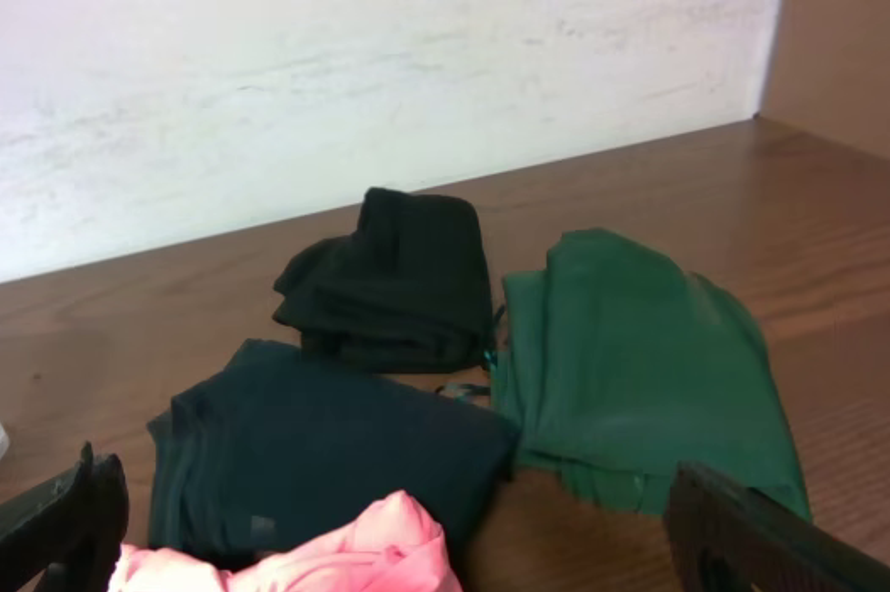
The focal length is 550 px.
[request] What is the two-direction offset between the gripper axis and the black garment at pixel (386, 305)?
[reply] To center the black garment at pixel (386, 305) on the tool axis, the gripper moves 0.7 centimetres left and 7.3 centimetres down.
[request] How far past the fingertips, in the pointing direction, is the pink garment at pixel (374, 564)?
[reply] Roughly 7.5 centimetres ahead of the tips.
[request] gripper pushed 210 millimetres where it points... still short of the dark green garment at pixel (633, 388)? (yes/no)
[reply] No
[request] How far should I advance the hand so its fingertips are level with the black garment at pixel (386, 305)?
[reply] 24.0 centimetres or so.
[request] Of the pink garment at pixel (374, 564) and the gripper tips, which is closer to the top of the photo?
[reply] The gripper tips are nearer the top of the photo than the pink garment at pixel (374, 564).
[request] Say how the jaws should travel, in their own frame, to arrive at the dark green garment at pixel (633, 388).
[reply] You'd move 11.4 centimetres right, 7.5 centimetres down and 15.1 centimetres forward.
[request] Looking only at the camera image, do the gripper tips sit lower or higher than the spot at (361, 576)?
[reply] The gripper tips are higher in the camera image.
